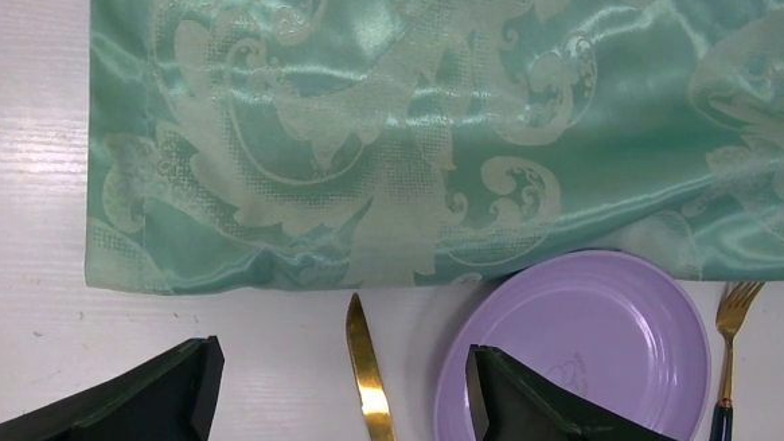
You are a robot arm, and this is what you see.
Question: What's the camera's distance to the cloth at pixel (305,128)?
Answer: 29.3cm

Question: Where does the plate at pixel (599,320) sit laterally compared with the fingertips?
Answer: Right by 16.6cm

Question: Report the depth value at the gold fork at pixel (740,297).
Answer: 37.6cm

Question: Would the gripper still be short of the knife at pixel (375,404) after advancing 13cm in the direction it points? (yes/no)
Answer: No

Question: Need the left-right offset of the gold fork at pixel (740,297) wrt the fingertips.
Answer: Right by 27.7cm

Question: Could you tell me how far to the left or right the knife at pixel (375,404) is from the fingers?
Answer: Right by 1.4cm

Question: How far forward until the jaws are level with the plate at pixel (599,320)?
Answer: 13.4cm

